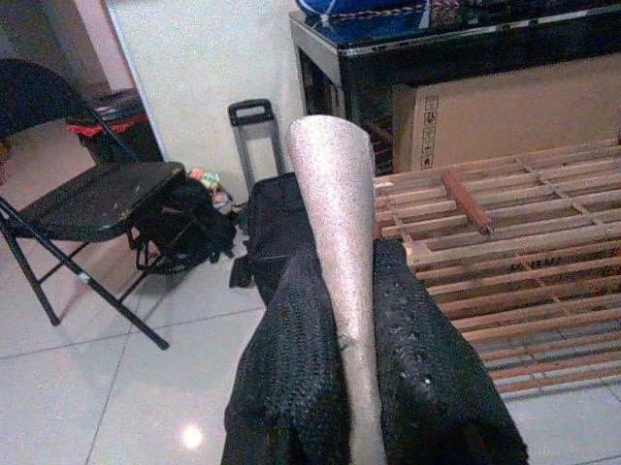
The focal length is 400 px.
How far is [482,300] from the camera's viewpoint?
658 millimetres

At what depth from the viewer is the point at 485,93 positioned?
65.1 centimetres

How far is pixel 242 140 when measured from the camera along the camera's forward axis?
1.250m

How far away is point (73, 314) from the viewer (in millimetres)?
1101

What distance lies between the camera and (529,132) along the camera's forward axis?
704mm

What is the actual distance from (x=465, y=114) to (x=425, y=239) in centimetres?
26.0

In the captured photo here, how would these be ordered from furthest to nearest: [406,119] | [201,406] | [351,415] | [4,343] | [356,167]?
[4,343] → [201,406] → [406,119] → [356,167] → [351,415]

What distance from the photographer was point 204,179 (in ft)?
3.994

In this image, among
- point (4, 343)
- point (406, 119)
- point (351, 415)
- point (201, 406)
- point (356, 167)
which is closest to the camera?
point (351, 415)

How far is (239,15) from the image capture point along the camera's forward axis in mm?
1097

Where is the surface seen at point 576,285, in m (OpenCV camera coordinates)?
(0.439, 0.088, 0.645)

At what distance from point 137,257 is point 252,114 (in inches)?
22.16

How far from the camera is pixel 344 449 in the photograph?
6.0 cm

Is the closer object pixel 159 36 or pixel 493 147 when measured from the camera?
pixel 493 147

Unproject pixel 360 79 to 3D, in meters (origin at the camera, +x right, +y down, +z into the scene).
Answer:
(0.073, -0.232, 0.594)

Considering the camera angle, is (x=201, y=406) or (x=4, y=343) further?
(x=4, y=343)

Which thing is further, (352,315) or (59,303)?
(59,303)

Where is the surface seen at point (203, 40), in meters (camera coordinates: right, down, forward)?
(-0.312, -0.551, 1.118)

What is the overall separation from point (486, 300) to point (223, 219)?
82.6cm

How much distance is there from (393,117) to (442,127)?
3.59 inches

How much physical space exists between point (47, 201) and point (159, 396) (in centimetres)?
56.0

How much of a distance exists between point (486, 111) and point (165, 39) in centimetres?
90.8

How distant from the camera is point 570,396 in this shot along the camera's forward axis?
0.759 m
